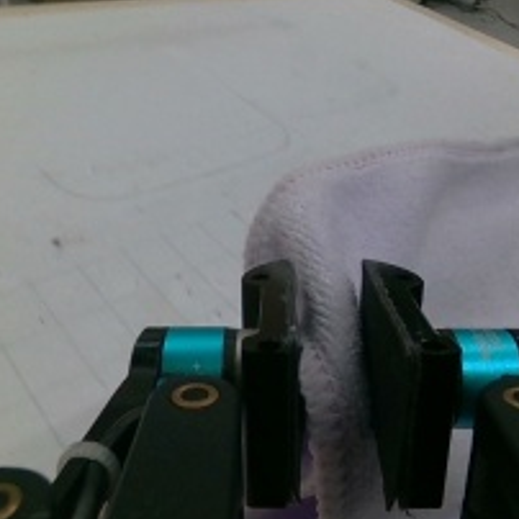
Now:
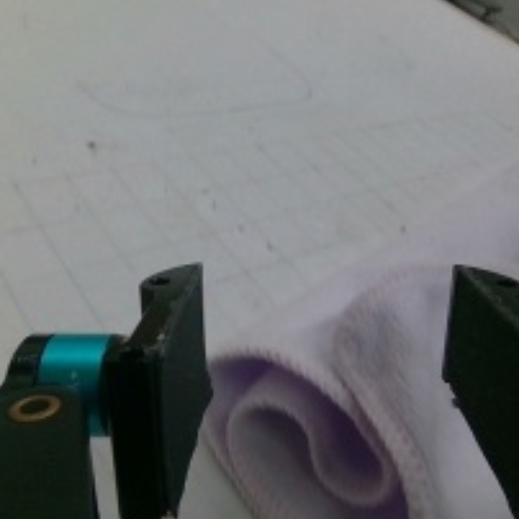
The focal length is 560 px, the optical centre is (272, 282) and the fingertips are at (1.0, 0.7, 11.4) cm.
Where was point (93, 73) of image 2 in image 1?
[58, 158]
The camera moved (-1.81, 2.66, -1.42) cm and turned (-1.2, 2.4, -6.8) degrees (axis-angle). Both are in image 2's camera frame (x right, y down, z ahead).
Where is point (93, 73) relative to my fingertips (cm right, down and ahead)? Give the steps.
Same point in image 1: (58, 158)
Lens distortion: small
Corrected for the turn = (58, 158) rotated by (1.2, -2.4, 6.8) degrees = (47, 117)
Shift in x = 47 - 93 = -46 px
Pixels from centre = 47 - 272 = -225 px
Depth = (focal length * move right - pixels from centre * move ahead) / shift = (560 * (-1.81) - (-225) * (-1.42)) / (-46) = (-1013.6 - 319.5) / (-46) = -1333.1 / (-46) = 29.0 cm
Right of the camera = (x - centre x) * depth / focal length = (93 - 272) * 29.0 / 560 = -9.3 cm
Down from the camera = (y - centre y) * depth / focal length = (73 - 282) * 29.0 / 560 = -10.8 cm
From the fingertips = (right, down, depth) - fingertips = (-9.3, -10.8, 29.0) - (1.0, 0.7, 11.4) = (-10.3, -11.5, 17.6) cm
Between the fingers? no
